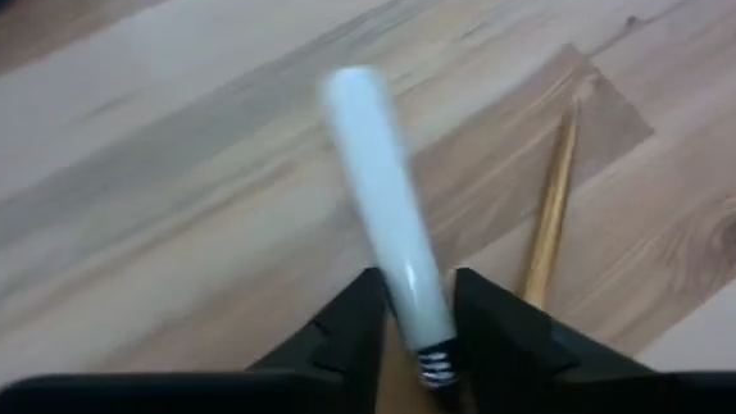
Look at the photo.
Compared with the gold handle at (550, 201), is the spot at pixel (322, 363) farther from the camera?
=> no
So how far is the gold handle at (550, 201) from the spot at pixel (19, 283)? (in centimeters) Number only.
=> 12.8
If you measured straight from the spot at pixel (641, 219) to the spot at pixel (260, 190) with a ruler, what would you get? (in centimeters) Number only.
=> 8.9
Compute the norm of the vector from the spot at pixel (514, 21) to the spot at pixel (605, 57). (in centimeters) Number only.
=> 2.6
